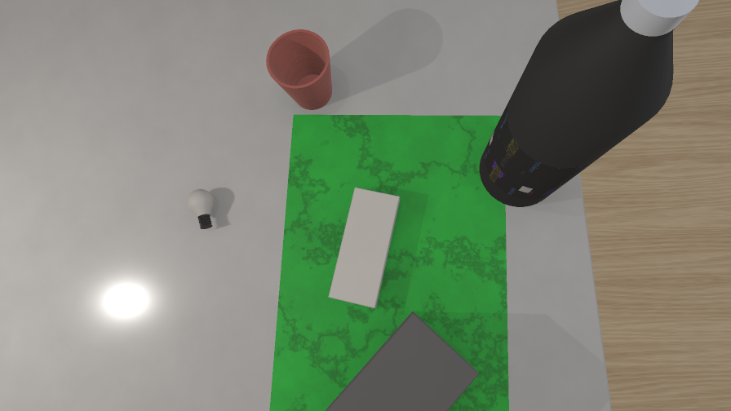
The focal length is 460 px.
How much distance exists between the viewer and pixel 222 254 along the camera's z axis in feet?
1.76

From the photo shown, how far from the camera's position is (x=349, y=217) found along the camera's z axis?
50.9 cm

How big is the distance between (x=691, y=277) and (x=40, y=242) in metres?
1.52

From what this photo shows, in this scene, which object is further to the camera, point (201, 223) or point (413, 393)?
point (201, 223)

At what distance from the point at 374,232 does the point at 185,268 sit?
0.23 metres

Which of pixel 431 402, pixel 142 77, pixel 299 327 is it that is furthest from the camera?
pixel 142 77

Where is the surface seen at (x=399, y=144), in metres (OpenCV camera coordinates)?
(0.040, -0.072, 0.545)

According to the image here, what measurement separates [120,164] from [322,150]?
25.6cm

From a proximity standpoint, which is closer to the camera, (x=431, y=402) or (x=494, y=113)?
(x=431, y=402)

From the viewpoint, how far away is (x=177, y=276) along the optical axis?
537mm

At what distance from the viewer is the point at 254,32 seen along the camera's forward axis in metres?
0.59

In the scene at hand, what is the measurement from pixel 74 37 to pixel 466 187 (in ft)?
1.82

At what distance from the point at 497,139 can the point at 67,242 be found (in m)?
0.51

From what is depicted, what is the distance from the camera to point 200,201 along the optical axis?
52.3cm

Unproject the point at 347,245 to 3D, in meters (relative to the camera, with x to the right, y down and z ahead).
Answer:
(-0.019, 0.043, 0.503)

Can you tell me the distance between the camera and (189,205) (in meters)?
0.53

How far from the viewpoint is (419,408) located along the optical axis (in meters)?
0.41

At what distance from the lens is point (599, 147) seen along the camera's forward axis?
317 mm

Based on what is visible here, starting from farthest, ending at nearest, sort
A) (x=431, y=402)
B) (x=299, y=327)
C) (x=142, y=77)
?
(x=142, y=77) > (x=299, y=327) > (x=431, y=402)

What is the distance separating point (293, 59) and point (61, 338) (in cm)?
42.2

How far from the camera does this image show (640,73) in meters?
0.26

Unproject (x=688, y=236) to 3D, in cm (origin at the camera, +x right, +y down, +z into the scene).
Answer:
(93.0, 8.8, 132.2)
